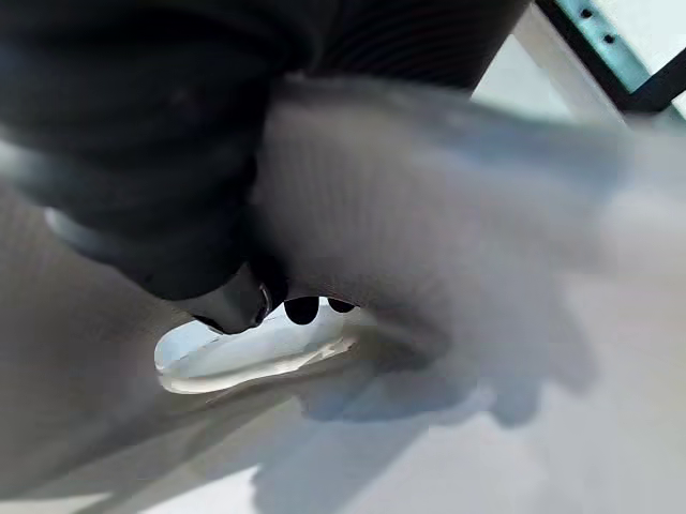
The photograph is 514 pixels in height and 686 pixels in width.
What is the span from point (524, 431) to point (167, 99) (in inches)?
4.97

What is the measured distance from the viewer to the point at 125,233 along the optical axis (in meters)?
0.061

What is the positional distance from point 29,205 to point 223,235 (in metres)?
0.035

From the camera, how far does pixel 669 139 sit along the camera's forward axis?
0.068 metres

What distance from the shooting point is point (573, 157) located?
6.7 centimetres

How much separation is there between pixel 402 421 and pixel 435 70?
0.364ft

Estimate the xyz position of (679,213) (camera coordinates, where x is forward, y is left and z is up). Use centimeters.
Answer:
(6.4, -6.8, 1.2)

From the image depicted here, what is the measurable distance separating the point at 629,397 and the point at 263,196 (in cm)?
10.7

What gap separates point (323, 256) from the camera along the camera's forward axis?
0.094 metres

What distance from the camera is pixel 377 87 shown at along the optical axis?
65mm

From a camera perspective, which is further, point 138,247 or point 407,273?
point 407,273

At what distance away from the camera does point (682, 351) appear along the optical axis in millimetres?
77

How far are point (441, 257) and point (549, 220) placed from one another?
23 millimetres

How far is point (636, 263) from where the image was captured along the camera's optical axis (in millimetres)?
71

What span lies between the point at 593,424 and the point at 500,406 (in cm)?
2.4

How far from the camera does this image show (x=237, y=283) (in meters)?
0.084

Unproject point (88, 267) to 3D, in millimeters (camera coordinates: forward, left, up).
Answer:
(76, 53, 1)

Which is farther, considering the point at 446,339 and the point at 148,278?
the point at 446,339

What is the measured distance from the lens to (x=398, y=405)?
12.9 centimetres

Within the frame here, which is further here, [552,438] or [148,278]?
[552,438]

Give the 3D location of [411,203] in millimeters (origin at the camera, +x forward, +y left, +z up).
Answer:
(77, -19, 16)
